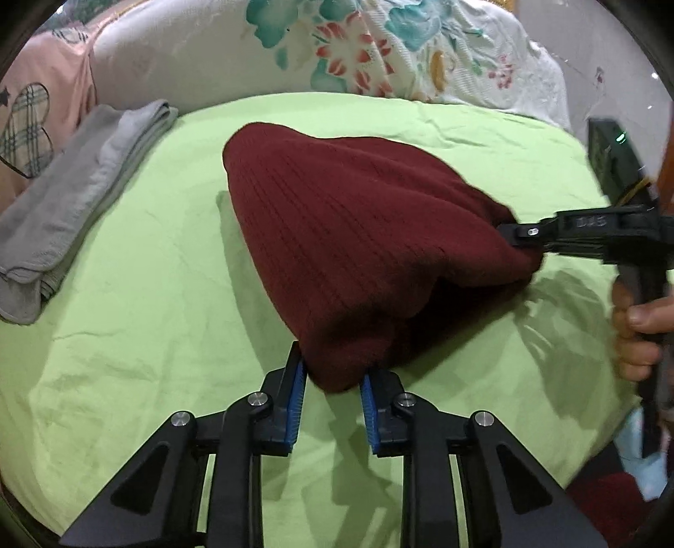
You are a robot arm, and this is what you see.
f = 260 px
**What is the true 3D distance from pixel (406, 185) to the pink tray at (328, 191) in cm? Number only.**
not in the image

**Point to the light green sheet.**
(139, 295)

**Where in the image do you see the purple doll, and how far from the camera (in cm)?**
purple doll not found

**Can you tell me whether pixel (189, 172) or pixel (420, 83) is closer to the camera?**
pixel (189, 172)

